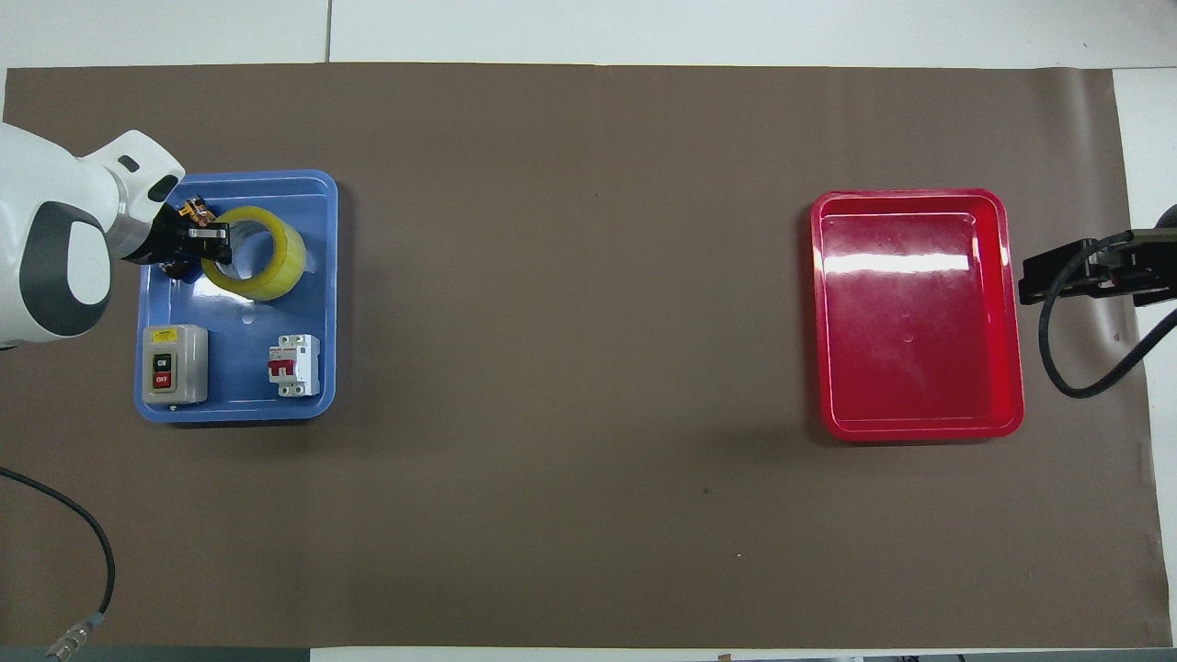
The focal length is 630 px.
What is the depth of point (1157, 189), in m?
0.879
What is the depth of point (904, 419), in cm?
84.0
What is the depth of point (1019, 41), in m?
0.909
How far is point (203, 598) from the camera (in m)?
0.812
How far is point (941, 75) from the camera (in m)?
0.897
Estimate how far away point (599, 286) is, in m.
0.863
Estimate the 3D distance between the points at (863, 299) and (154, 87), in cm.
103.8
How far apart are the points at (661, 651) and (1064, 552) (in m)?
0.540
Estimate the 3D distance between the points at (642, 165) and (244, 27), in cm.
61.2
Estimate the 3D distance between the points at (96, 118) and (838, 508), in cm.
116.6
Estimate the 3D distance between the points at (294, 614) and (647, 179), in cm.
73.9
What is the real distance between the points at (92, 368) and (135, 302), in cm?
10.6
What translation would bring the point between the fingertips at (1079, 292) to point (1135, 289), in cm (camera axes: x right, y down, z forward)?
-2.7, 0.3, -8.3
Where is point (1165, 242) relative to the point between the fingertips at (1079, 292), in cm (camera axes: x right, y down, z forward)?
-4.0, -2.4, -11.9
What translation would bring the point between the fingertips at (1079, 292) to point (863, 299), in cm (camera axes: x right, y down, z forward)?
-2.7, -1.2, 34.1
